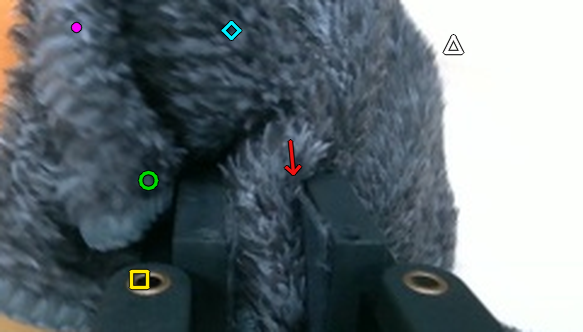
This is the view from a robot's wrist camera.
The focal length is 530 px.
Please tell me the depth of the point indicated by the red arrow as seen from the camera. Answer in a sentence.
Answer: The point indicated by the red arrow sits about 8.9 centimetres away.
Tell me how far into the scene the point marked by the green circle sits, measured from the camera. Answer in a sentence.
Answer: It's about 8.1 centimetres away.
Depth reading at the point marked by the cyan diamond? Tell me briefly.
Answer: About 8.2 centimetres.
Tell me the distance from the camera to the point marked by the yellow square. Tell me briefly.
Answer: 6.8 centimetres.
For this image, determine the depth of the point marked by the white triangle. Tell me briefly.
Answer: Around 23.1 centimetres.
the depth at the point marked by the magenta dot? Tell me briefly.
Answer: Looks like 7.3 centimetres.
